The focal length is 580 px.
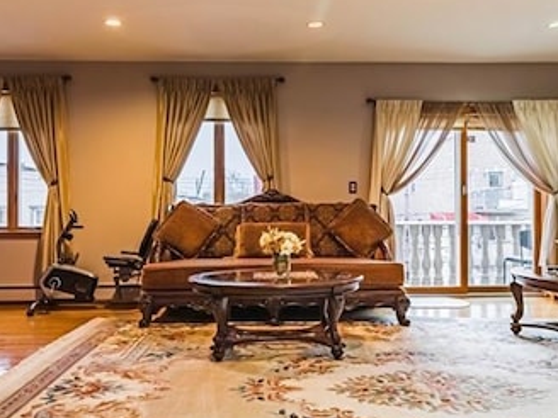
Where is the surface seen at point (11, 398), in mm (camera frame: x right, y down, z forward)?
(-1390, 984, 2886)

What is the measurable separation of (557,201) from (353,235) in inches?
110

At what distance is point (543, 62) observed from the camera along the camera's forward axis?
6.85 m

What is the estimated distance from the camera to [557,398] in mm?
2988

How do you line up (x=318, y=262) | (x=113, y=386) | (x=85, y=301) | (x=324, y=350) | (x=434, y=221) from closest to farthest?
(x=113, y=386), (x=324, y=350), (x=318, y=262), (x=85, y=301), (x=434, y=221)

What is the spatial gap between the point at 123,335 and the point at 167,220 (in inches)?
53.0

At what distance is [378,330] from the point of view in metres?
4.62

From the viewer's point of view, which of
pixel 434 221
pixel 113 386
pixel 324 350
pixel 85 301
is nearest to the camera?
pixel 113 386

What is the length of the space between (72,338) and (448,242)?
177 inches

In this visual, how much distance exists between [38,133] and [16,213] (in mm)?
918

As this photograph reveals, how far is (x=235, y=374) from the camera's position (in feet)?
11.0

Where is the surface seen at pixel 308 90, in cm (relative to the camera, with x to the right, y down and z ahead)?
(32, -131, 657)

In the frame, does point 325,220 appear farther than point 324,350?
Yes

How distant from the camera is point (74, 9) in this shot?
15.1 ft

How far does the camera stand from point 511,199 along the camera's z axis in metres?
7.06

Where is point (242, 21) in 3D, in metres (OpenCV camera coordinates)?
(-0.32, -1.61, 5.03)

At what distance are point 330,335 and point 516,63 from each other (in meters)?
4.57

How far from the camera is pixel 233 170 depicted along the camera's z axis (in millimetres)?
6560

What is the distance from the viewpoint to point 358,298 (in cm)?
481

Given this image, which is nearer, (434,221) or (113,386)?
(113,386)

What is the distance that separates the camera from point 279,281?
3855 millimetres

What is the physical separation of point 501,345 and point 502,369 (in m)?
0.65

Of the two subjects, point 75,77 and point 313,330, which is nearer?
point 313,330
